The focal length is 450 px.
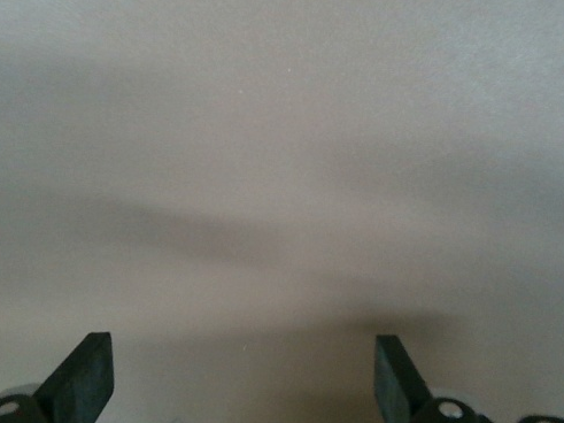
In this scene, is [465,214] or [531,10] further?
[465,214]

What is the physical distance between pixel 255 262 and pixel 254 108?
0.306 ft

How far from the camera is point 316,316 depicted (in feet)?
0.940

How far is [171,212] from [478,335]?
20.9 centimetres

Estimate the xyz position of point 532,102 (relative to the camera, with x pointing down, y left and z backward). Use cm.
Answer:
(-6.0, -13.8, -24.5)

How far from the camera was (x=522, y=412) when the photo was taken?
12.17 inches

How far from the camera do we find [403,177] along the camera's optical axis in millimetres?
258

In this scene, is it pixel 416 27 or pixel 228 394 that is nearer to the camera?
pixel 416 27

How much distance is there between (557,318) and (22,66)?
355 millimetres

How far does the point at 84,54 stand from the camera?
0.237 metres

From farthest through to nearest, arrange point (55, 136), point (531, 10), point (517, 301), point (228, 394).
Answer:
point (228, 394)
point (517, 301)
point (55, 136)
point (531, 10)

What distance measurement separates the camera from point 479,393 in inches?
12.00

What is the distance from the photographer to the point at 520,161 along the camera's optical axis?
10.05 inches

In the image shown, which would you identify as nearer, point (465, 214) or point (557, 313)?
point (465, 214)

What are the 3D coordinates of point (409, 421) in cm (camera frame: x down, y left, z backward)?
(5.2, -3.1, -11.2)

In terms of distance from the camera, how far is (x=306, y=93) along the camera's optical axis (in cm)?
24.3

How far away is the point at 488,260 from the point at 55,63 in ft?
0.908

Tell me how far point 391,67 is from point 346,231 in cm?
9.7

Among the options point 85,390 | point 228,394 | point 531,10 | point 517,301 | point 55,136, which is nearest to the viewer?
point 85,390

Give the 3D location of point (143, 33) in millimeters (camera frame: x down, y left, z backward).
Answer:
(-96, 75, -233)

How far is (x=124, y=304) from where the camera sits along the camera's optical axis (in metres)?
0.284

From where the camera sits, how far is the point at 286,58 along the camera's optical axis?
237 millimetres

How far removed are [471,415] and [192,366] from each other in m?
0.225
